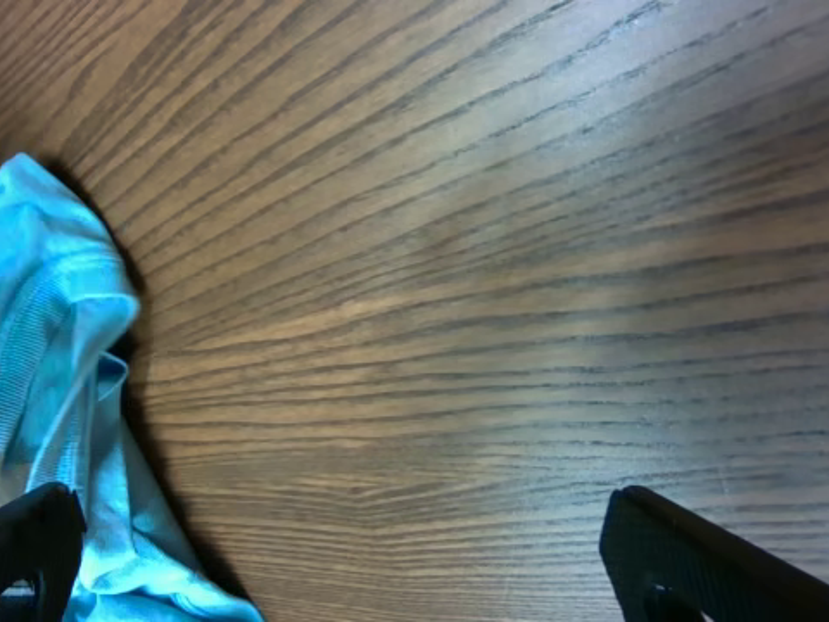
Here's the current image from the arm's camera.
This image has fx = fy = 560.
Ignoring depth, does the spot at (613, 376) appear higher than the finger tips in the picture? yes
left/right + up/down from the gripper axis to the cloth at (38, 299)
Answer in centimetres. left: 13.2 centimetres, then down: 2.5 centimetres
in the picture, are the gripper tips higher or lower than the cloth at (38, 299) lower
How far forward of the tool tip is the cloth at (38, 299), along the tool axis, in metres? roughly 0.147 metres
